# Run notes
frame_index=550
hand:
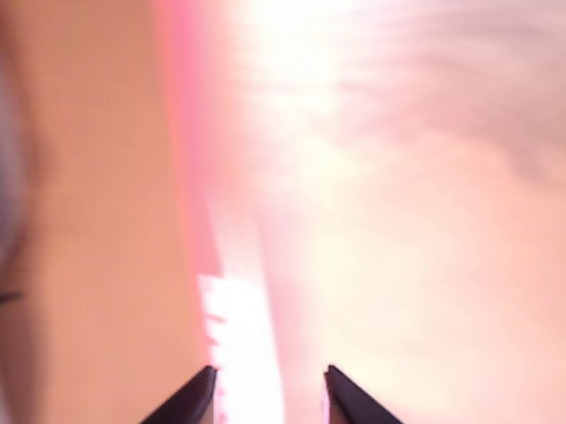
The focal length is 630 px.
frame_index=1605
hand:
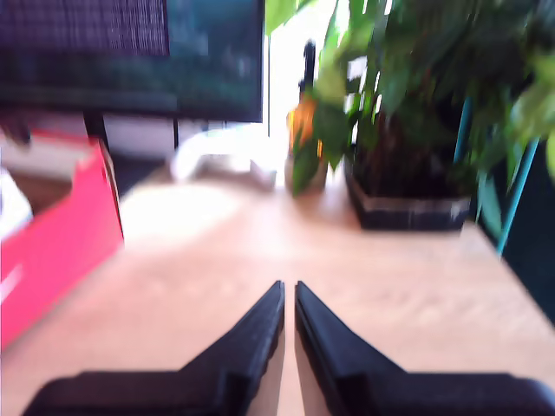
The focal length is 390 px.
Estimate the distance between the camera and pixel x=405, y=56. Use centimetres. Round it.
36 centimeters
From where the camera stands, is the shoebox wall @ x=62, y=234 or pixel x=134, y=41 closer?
the shoebox wall @ x=62, y=234
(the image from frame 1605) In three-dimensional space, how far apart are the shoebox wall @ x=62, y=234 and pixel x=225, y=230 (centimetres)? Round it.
17 centimeters
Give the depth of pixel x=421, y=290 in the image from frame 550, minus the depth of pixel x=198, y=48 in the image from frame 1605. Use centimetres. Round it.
-15 centimeters
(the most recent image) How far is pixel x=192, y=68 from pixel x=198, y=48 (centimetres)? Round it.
2 centimeters
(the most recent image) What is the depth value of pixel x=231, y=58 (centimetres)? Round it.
41 centimeters
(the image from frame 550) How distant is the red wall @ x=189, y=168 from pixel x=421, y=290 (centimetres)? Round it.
11 centimeters
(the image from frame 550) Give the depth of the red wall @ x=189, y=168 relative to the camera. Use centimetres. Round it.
26 centimeters
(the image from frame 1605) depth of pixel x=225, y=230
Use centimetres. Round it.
46 centimeters
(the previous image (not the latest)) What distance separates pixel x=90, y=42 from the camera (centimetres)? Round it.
26 centimeters
